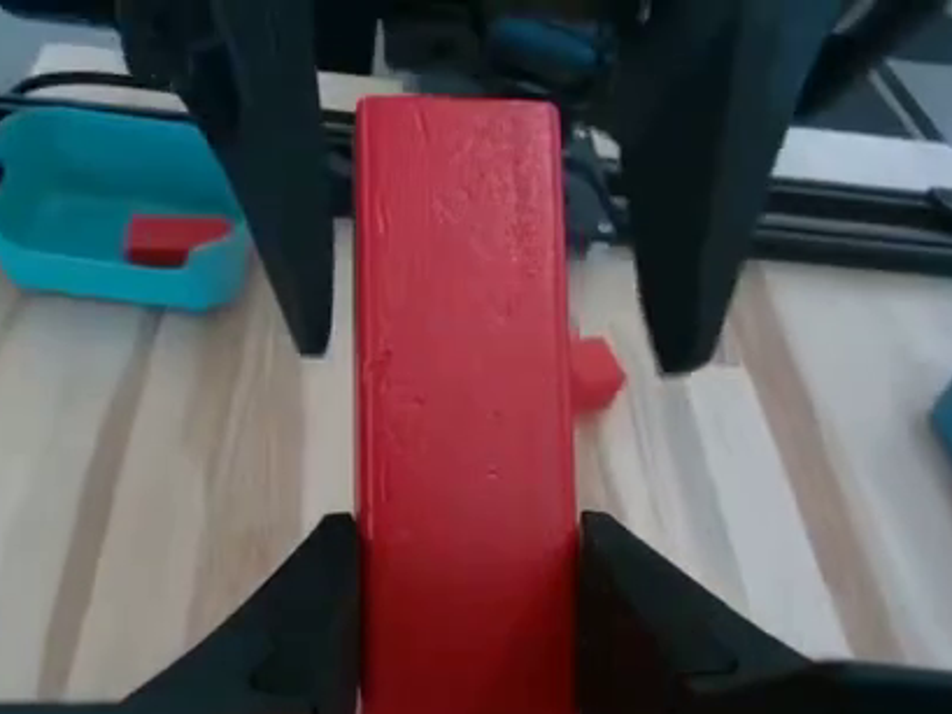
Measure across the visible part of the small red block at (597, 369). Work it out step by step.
Actual size ≈ 3.9 cm
Endpoints: (595, 339), (600, 408)
Size in the image = sqrt((600 - 595)^2 + (408 - 339)^2) = 69 px
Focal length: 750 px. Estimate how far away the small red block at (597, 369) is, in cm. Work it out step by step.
Distance = focal length * actual size / size in the image = 750 * 3.9 / 69 = 42.4 cm
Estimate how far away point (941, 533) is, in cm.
40.0
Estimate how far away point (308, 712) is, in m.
0.06
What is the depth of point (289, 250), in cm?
12.0
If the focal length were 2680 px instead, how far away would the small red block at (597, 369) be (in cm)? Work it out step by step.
Distance = focal length * actual size / size in the image = 2680 * 3.9 / 69 = 151.5 cm
